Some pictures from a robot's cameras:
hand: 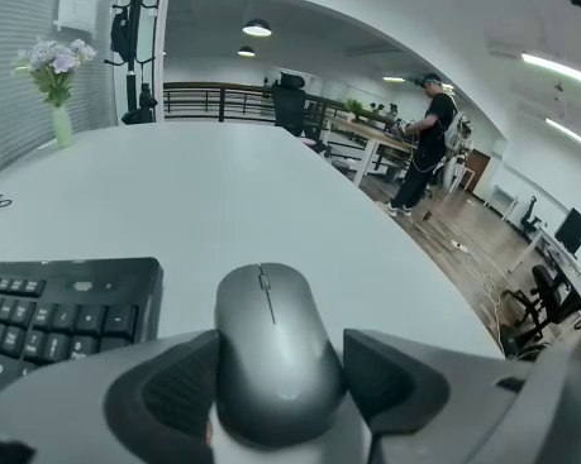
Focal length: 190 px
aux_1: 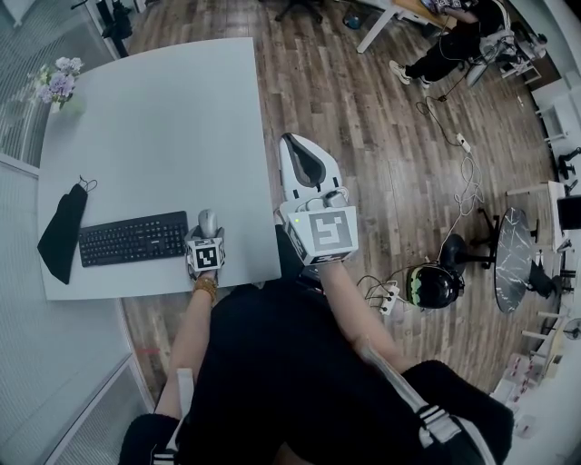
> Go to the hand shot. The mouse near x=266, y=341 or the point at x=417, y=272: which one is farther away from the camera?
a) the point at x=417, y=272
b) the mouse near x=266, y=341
a)
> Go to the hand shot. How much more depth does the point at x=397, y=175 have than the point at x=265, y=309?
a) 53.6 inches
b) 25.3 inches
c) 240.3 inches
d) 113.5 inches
d)
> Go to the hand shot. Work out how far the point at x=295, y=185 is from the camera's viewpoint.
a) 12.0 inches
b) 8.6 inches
a)
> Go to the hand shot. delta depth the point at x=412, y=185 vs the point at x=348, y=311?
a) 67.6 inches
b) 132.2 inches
a)
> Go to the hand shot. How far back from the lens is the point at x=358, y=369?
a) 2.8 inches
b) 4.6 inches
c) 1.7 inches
a)
